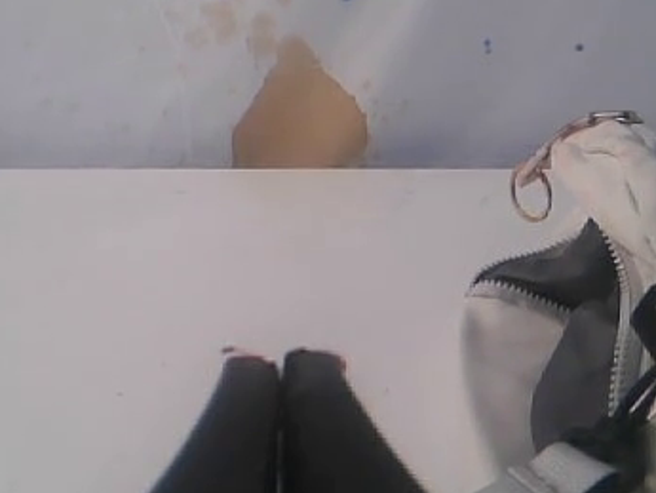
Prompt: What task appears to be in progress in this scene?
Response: Possibly manipulating a zippered bag or pouch.

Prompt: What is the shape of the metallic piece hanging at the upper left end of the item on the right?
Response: It is a curved, ring-like loop.

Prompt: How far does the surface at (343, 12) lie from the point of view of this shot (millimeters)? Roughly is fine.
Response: 737

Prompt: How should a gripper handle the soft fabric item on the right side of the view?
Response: It should grasp a fold of the fabric gently and avoid catching the zipper teeth.

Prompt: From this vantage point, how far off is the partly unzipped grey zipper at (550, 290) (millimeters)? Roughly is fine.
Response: 511

